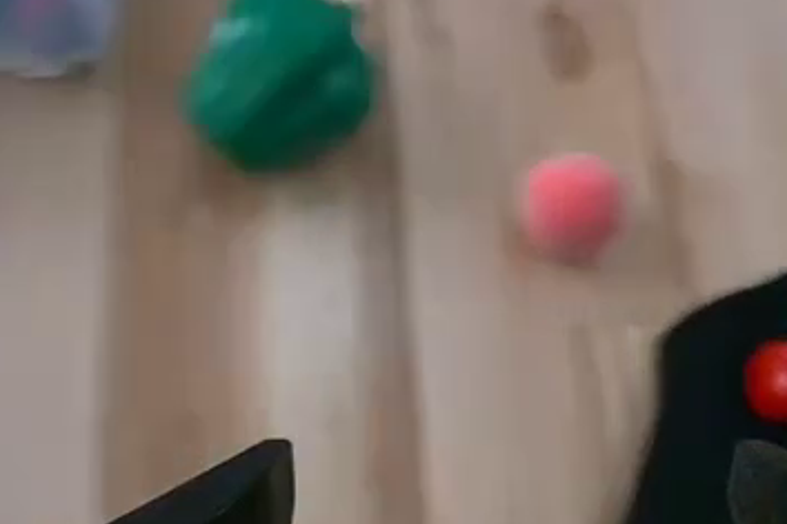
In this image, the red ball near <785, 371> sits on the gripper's right.
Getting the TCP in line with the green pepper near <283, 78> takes 5.9 centimetres to the left and 5.9 centimetres up.
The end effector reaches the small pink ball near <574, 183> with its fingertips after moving 2.3 centimetres to the right, 3.0 centimetres up and 12.6 centimetres forward.
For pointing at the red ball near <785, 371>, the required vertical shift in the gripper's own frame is down.
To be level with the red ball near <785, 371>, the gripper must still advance 10.9 centimetres.
